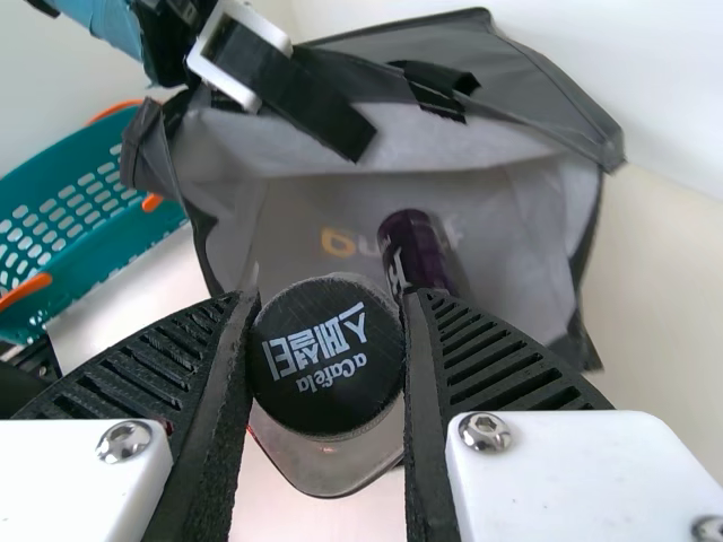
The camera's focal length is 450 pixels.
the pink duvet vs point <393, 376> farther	pink duvet not found
estimated depth of the teal basket	28.2 inches
